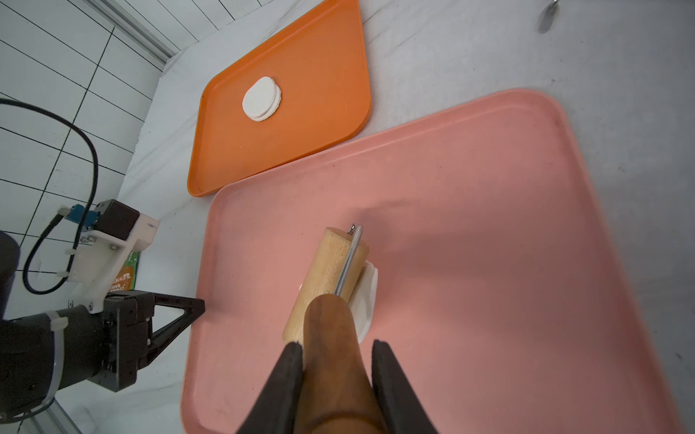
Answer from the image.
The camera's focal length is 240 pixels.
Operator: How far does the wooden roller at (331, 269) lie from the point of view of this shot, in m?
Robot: Somewhere near 0.170 metres.
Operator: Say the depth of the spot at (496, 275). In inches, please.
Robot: Looks like 6.9 inches.
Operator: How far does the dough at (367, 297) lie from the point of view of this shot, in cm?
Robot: 17.6 centimetres.
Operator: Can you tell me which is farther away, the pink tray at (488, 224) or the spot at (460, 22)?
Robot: The spot at (460, 22) is more distant.
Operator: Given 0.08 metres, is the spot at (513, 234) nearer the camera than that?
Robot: no
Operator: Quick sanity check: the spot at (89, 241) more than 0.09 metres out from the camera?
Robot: yes
